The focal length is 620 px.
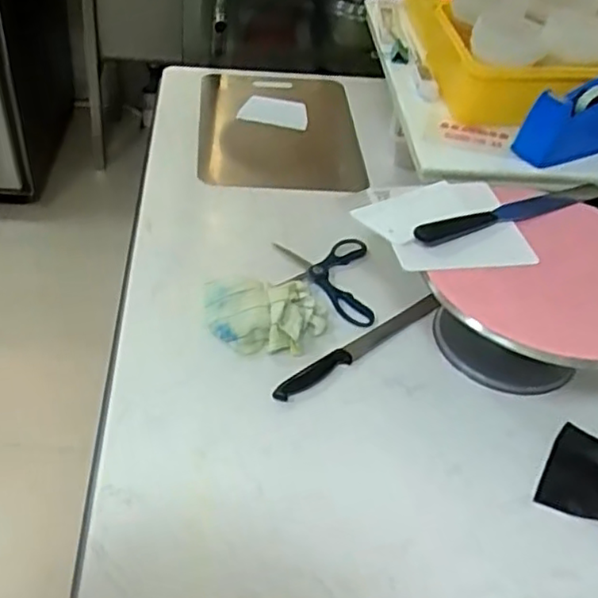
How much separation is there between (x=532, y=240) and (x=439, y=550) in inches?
15.37

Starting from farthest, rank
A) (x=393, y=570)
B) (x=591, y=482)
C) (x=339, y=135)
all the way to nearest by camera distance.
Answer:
(x=339, y=135) > (x=591, y=482) > (x=393, y=570)

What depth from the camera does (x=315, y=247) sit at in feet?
3.12

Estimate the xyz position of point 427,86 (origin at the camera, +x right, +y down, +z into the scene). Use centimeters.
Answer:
(18.6, -32.4, 104.7)

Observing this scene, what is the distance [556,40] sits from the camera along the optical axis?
3.218 ft

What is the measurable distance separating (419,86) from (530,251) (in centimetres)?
37.3

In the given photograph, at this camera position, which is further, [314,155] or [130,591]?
[314,155]

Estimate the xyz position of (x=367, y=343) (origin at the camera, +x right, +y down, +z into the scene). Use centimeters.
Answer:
(8.4, 6.2, 86.1)

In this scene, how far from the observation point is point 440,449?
769 mm

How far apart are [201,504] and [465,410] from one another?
35.2 centimetres

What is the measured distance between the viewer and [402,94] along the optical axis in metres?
1.07

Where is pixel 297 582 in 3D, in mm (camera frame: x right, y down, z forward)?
(-3, 286, 619)

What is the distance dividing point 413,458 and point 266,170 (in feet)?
2.25

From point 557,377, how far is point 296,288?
0.34 metres

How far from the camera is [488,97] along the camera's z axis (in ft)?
3.18

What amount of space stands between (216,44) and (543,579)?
1.22 m

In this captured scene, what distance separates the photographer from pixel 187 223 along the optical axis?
103.4cm

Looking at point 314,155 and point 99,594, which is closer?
point 99,594

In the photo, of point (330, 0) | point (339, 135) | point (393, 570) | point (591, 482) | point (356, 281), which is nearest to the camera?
point (393, 570)

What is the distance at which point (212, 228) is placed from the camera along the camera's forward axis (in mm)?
1042

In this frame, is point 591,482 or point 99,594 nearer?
point 99,594

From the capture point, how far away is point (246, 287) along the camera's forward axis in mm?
839

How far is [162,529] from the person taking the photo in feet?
2.03
